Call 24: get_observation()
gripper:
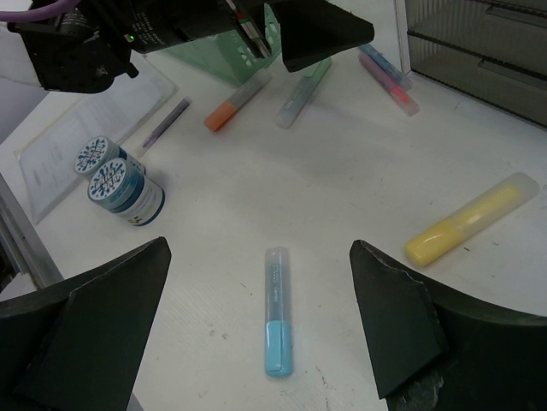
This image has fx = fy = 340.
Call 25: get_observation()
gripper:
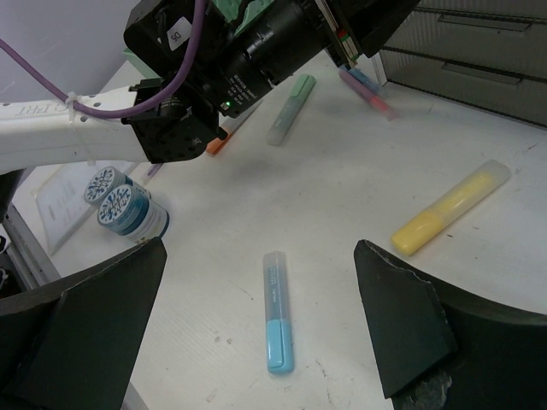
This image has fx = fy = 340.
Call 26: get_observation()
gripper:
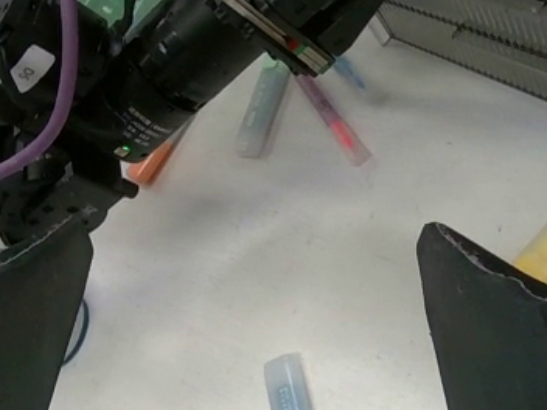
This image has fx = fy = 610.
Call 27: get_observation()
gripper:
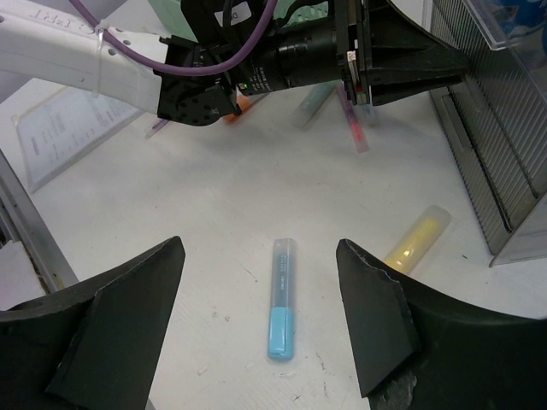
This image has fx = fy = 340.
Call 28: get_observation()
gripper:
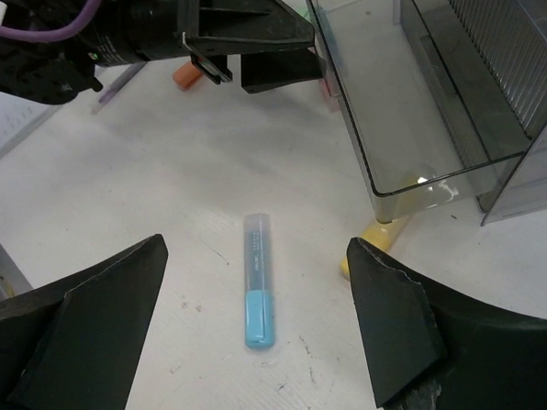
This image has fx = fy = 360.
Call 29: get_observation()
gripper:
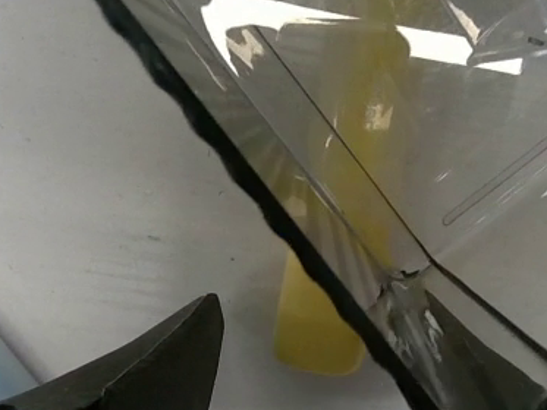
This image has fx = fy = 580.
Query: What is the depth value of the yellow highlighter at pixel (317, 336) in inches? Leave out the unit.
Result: 5.6
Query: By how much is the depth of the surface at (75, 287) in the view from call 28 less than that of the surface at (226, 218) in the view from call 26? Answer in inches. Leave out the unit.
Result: 14.9
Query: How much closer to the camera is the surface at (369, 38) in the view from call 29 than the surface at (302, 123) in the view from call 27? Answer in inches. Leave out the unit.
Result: 11.7
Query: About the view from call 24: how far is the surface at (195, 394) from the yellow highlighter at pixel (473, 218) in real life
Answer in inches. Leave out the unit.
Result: 11.6
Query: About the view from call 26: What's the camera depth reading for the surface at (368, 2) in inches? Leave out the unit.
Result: 11.2
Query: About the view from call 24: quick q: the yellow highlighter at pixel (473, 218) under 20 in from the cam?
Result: Yes
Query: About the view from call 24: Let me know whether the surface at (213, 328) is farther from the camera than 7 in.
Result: Yes
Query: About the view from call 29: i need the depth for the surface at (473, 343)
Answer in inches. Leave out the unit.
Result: 4.2
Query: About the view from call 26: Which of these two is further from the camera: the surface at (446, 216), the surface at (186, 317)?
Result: surface at (186, 317)
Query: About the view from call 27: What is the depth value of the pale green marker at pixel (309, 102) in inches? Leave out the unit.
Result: 17.4
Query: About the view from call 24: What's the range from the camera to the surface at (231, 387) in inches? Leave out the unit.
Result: 12.0
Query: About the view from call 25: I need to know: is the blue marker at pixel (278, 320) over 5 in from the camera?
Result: Yes
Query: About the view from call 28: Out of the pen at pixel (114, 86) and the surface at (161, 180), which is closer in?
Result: surface at (161, 180)
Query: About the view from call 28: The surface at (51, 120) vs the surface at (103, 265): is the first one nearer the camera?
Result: No
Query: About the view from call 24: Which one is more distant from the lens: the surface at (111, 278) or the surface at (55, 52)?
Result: surface at (55, 52)
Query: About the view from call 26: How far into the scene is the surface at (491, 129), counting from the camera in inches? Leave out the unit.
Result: 14.9
